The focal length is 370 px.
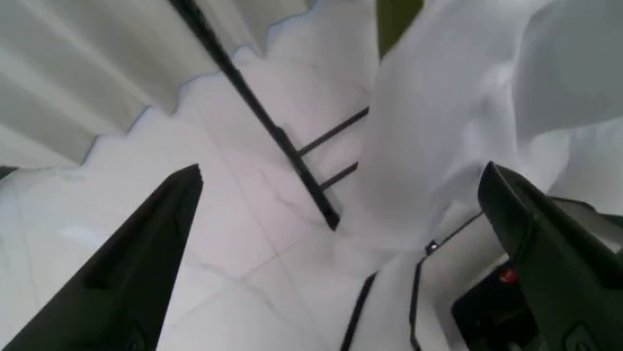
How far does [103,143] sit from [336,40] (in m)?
0.968

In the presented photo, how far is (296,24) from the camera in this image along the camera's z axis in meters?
1.412

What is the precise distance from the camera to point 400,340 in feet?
3.082

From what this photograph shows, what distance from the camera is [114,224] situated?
1257 millimetres

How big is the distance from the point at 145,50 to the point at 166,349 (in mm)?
969

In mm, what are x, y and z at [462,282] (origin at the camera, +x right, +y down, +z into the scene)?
(301, 214, 721)

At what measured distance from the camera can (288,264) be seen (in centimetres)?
108.0

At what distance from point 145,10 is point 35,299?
1027 mm

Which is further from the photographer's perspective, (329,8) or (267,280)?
(329,8)

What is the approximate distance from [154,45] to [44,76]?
34.5 cm

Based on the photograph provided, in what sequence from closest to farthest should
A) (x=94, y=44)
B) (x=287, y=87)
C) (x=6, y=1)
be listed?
1. (x=6, y=1)
2. (x=94, y=44)
3. (x=287, y=87)

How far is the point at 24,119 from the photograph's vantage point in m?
1.170

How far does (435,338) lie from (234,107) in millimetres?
996

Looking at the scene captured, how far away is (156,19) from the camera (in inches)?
46.40

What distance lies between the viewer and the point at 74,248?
4.124ft

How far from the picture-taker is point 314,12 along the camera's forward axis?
1410 millimetres

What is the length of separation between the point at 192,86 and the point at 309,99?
48.0 centimetres

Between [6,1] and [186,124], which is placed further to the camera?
[186,124]

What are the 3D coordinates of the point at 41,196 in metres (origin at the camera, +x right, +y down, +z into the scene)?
(-1.022, 0.081, 1.367)

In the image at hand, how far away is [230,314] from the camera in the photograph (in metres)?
1.060

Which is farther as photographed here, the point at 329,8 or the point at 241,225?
the point at 329,8

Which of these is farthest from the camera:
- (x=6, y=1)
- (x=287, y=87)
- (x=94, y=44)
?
(x=287, y=87)

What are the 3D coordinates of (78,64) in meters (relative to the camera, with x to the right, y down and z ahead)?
(-0.734, -0.348, 1.151)
